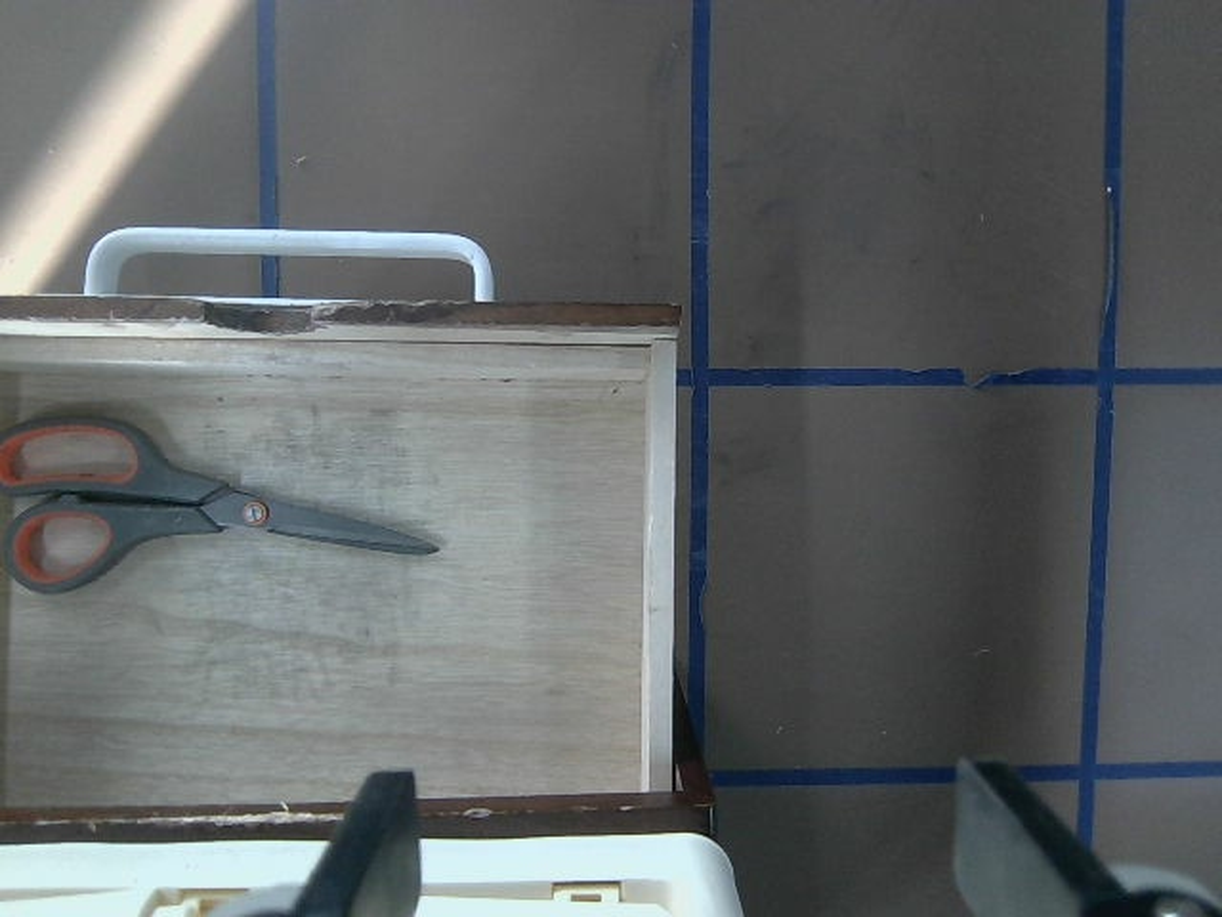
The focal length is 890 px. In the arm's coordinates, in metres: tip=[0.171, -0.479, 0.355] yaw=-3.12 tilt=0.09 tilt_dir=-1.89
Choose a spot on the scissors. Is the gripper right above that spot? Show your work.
Scissors: at (121, 497)
Spot straight below the gripper: (631, 583)
Gap right in the picture ~ -0.222 m
Gap up in the picture ~ 0.044 m
Picture right, in the arm's axes = (cos(yaw), sin(yaw)) = (cos(-3.12), sin(-3.12)) = (-1.000, -0.022)
Picture up, in the arm's axes = (-sin(yaw), cos(yaw)) = (0.022, -1.000)
Move = gap right * picture right + gap up * picture up = -0.222 * (-1.000, -0.022) + 0.044 * (0.022, -1.000) = (0.223, -0.039) m
Goal = tip + move = (0.171, -0.479) + (0.223, -0.039) = (0.394, -0.518) m
Distance to move = sqrt(0.223**2 + (-0.039)**2) = 0.226 m
Lined up (within 0.02 m)? 0.226 >= 0.02, so no
